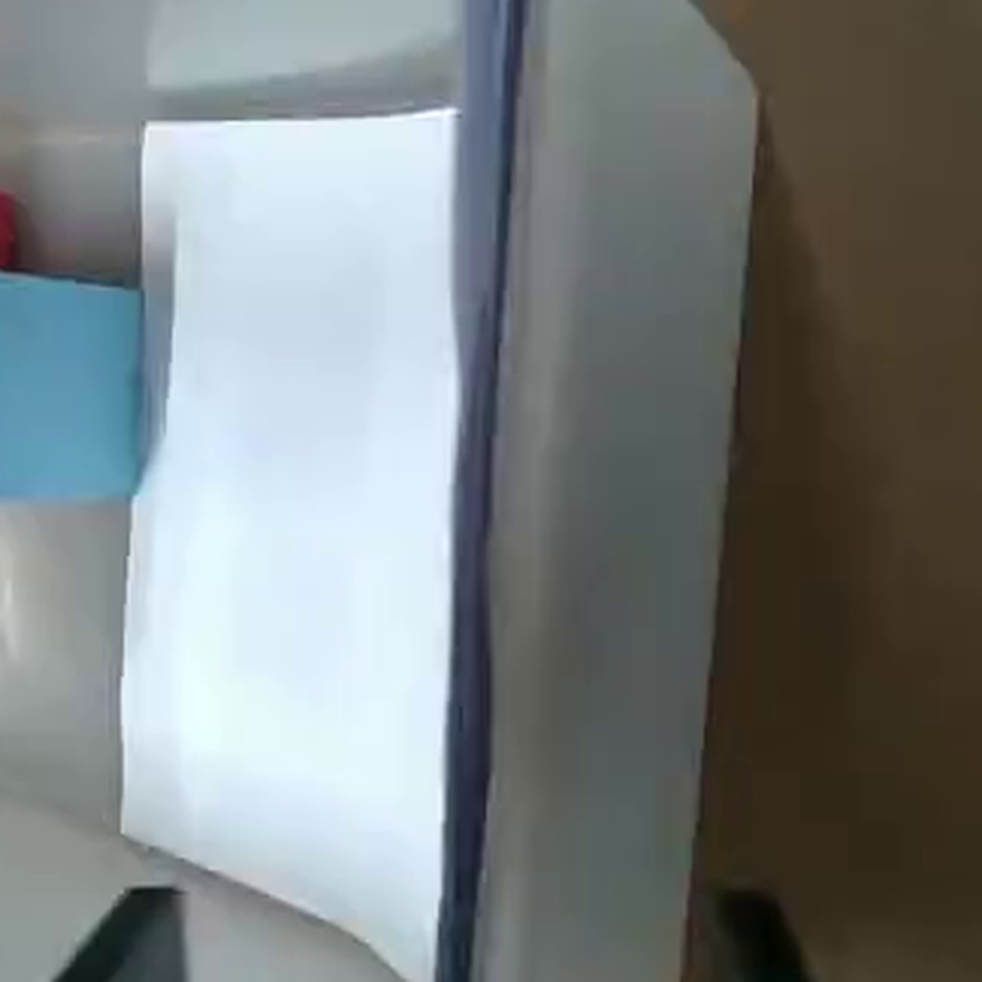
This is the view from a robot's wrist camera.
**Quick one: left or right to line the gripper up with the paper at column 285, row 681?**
left

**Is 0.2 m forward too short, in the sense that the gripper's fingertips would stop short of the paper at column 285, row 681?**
no

